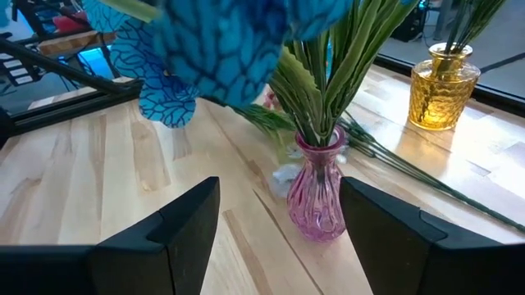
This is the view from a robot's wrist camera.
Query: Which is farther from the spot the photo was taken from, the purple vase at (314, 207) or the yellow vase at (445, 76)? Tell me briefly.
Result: It would be the yellow vase.
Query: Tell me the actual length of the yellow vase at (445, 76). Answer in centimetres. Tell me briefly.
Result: That's around 9.7cm.
